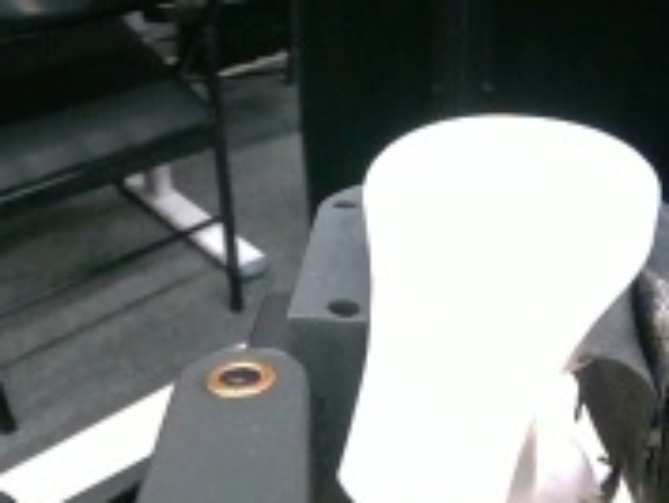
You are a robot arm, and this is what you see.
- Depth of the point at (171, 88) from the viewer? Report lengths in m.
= 1.28
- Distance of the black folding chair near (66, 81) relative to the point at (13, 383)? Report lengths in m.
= 0.50
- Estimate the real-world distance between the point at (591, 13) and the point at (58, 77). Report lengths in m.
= 0.81
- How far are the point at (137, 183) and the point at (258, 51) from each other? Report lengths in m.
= 0.73
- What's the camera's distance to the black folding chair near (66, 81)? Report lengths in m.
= 1.25
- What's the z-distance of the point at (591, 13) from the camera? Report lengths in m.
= 1.23
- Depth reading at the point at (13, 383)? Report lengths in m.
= 1.39
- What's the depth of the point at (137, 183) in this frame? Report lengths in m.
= 1.81
